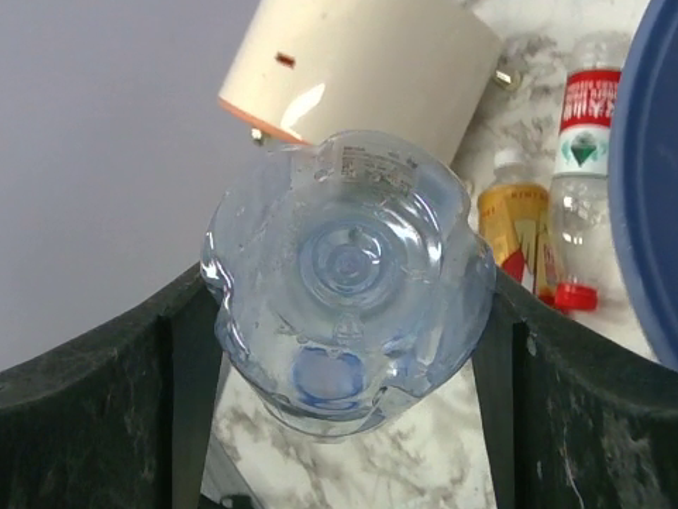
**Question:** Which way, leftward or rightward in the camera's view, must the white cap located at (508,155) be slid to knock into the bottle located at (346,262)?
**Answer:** leftward

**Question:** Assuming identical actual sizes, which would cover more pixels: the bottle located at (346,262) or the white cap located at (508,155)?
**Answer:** the bottle

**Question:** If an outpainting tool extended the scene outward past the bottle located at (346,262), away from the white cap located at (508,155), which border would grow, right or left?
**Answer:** left

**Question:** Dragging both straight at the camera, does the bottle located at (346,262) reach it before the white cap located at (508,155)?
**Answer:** yes

